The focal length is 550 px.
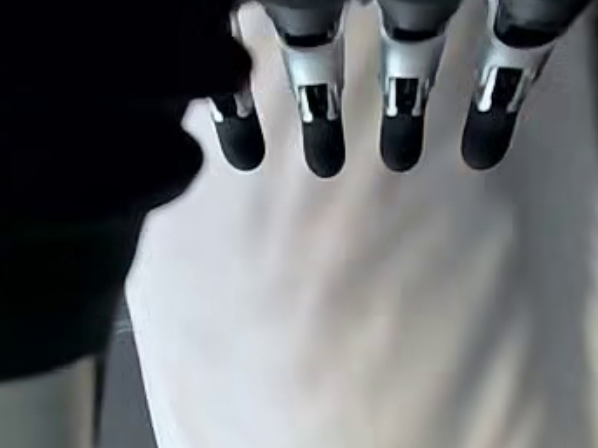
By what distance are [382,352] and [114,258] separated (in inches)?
6.98

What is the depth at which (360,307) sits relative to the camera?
0.23 m

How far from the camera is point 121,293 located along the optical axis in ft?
0.23

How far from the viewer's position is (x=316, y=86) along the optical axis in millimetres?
149

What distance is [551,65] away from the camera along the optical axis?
234mm

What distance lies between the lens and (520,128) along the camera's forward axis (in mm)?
225

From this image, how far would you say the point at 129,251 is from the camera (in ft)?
0.22

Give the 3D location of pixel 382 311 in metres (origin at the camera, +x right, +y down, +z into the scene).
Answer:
(0.035, 0.036, 0.223)

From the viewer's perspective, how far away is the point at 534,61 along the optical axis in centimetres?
12.4

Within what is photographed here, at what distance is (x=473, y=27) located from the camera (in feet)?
0.70

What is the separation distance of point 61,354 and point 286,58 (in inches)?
3.99

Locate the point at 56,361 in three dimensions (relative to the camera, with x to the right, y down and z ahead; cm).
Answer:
(-2.7, 1.6, 6.2)

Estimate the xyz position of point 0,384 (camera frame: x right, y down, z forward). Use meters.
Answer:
(-0.032, 0.017, 0.060)

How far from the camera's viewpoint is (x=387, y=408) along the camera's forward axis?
225mm

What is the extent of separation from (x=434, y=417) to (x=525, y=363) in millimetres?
43
